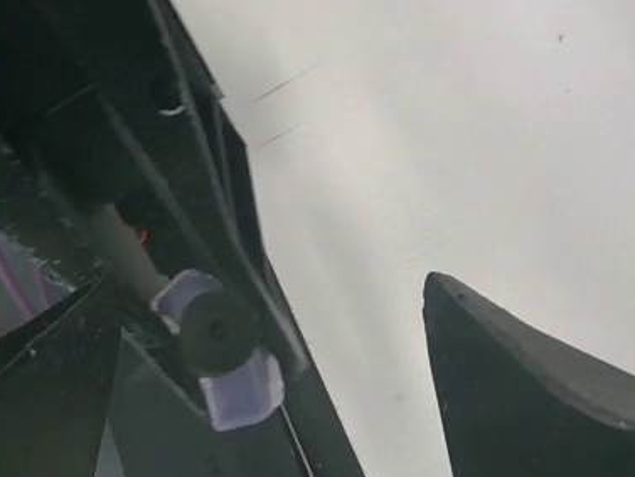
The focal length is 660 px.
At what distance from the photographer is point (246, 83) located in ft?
1.82

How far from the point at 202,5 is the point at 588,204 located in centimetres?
37.0

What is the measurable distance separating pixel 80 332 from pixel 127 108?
52mm

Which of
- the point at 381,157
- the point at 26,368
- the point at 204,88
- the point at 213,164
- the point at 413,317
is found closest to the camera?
the point at 26,368

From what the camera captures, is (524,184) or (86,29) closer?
(86,29)

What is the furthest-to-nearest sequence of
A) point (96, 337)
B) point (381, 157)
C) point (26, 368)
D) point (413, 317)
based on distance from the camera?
point (381, 157) > point (413, 317) > point (96, 337) > point (26, 368)

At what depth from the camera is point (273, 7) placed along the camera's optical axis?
0.57 m

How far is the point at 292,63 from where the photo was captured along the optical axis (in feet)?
1.79

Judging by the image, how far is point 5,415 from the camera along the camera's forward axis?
0.09 meters

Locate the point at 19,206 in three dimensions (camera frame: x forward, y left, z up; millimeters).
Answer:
(143, 67, 7)

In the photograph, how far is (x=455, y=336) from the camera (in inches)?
4.89

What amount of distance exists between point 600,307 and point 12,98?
395 millimetres

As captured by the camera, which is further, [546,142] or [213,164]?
[546,142]

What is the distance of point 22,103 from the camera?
0.501ft

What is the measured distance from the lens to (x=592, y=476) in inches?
2.86

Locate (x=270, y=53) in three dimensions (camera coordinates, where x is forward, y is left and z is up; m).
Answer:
(0.555, 0.041, 0.159)

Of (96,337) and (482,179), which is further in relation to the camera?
(482,179)

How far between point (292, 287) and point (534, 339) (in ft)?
1.30

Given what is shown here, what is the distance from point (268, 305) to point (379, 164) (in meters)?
0.35

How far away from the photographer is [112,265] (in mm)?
156

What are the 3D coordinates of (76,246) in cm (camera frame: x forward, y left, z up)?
(15.2, 5.7, -0.2)

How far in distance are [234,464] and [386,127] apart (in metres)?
0.27

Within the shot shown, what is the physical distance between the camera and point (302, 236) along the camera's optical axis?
505 millimetres
